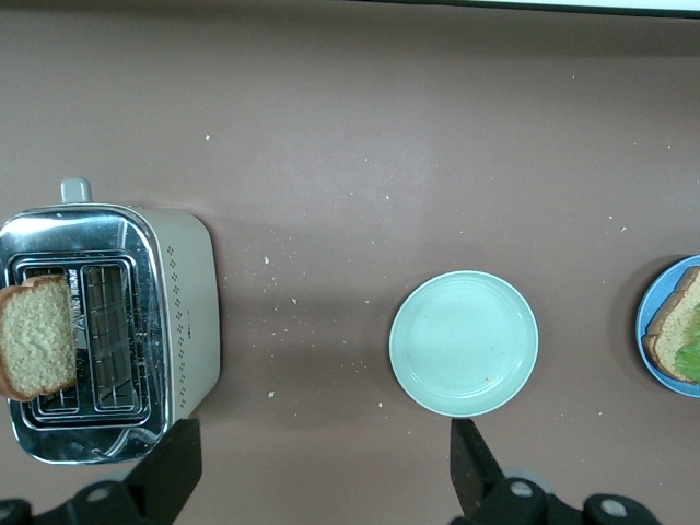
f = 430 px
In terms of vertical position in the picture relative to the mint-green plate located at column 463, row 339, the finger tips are further down.
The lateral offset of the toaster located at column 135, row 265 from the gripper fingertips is 19 centimetres left.
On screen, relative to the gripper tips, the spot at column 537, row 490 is lower.
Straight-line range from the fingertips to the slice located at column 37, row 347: 34 centimetres.
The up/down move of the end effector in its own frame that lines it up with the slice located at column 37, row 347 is 3 centimetres down.
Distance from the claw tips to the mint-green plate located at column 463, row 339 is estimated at 44 centimetres.
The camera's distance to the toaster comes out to 38 centimetres.
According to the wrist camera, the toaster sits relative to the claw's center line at 4 centimetres up.
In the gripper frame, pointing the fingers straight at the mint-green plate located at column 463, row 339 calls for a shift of 16 centimetres right and 7 centimetres down.
